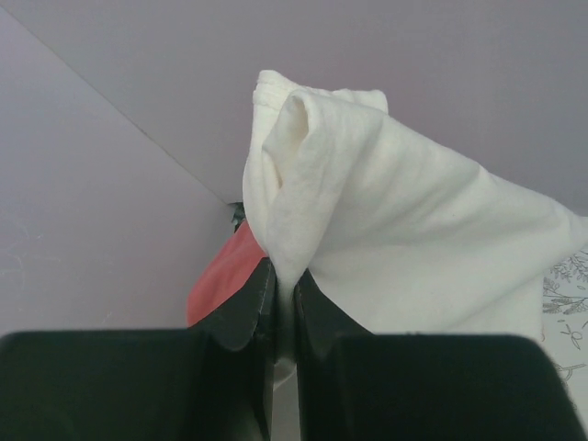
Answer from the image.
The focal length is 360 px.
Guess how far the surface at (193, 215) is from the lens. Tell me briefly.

It's about 537 millimetres away.

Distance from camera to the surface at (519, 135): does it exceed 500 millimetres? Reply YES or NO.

NO

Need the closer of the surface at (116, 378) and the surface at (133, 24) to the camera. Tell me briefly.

Should be the surface at (116, 378).

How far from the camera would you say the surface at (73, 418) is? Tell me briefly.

About 29 millimetres.

